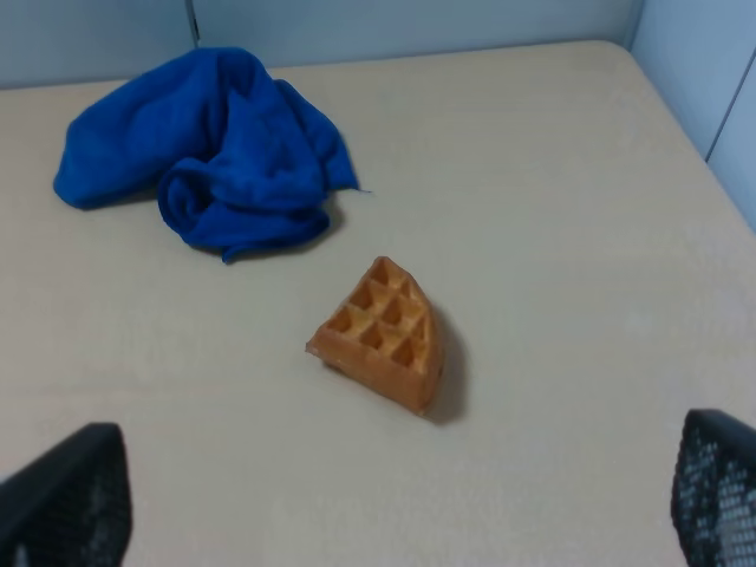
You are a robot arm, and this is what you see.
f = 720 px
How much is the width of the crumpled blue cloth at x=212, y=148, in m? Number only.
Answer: 0.183
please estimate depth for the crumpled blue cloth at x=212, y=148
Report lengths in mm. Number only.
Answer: 528
